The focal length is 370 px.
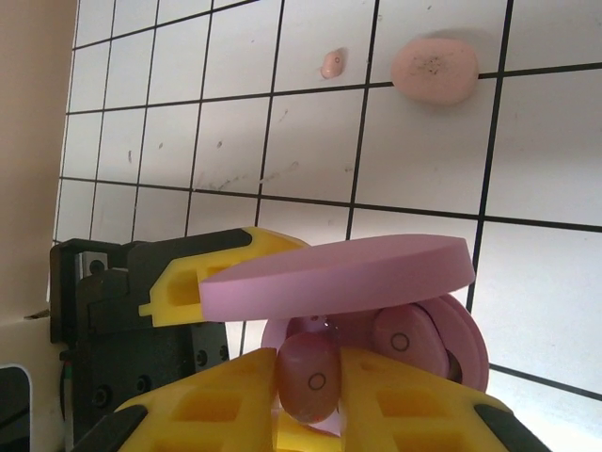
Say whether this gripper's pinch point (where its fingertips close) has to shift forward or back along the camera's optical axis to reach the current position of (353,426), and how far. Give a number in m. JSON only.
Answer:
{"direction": "back", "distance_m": 0.033}

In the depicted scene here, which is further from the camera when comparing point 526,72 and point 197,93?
point 197,93

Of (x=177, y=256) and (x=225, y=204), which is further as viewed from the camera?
(x=225, y=204)

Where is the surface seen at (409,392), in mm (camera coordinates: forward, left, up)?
(70, -21, -31)

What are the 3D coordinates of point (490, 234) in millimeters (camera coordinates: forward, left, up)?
(255, -131, -3)

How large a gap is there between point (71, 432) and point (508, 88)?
0.300 meters

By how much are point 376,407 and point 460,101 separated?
25.6 cm

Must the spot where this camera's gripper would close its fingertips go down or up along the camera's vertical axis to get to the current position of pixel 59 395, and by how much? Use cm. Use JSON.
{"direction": "down", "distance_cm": 1.8}

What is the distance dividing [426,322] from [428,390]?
0.020 meters

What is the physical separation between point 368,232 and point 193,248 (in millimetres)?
210

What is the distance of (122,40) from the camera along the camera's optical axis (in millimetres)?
503

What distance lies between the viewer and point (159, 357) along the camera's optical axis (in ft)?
0.437

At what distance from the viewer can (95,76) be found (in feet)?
1.758

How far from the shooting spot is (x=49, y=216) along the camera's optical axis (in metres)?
0.598

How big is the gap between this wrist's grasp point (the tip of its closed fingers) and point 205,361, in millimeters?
75

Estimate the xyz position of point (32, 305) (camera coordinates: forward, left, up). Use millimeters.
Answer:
(625, 456, -128)

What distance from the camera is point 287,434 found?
0.332 feet

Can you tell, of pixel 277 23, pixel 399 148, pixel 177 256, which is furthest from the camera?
pixel 277 23

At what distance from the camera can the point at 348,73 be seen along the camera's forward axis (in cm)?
31.8

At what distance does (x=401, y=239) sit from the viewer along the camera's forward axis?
77 millimetres

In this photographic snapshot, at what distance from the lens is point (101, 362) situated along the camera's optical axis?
11.5 cm

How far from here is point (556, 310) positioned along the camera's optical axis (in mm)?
234

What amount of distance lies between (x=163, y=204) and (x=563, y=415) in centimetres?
41.8

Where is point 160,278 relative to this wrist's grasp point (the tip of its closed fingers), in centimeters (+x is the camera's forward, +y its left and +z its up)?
(1.8, 4.4, 2.0)

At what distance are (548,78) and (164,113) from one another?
1.283 feet

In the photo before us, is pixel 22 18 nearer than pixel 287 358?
No

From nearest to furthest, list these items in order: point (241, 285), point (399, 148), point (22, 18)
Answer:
1. point (241, 285)
2. point (399, 148)
3. point (22, 18)
